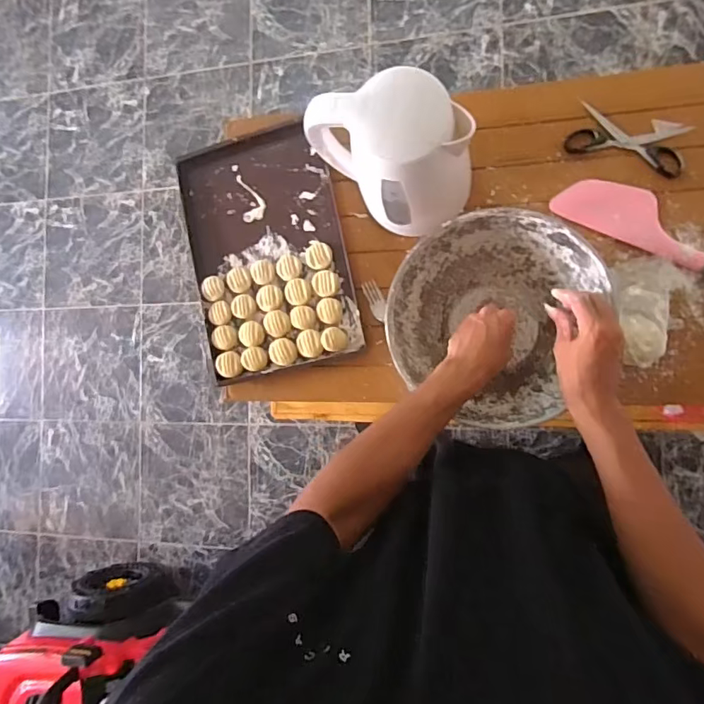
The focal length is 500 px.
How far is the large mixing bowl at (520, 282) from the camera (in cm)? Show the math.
Edges: (387, 295), (611, 295)
Real size ≈ 29.4 cm
Apparent size = 611 - 387 = 224 px
Distance from the camera = focal length · real size / apparent size = 500 · 29.4 / 224 = 65.6 cm
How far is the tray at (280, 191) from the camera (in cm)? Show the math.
Edges: (177, 161), (355, 304)
Real size ≈ 35.1 cm
Apparent size = √((355 - 177)² + (304 - 161)²) = 228 px
Distance from the camera = focal length · real size / apparent size = 500 · 35.1 / 228 = 77.0 cm
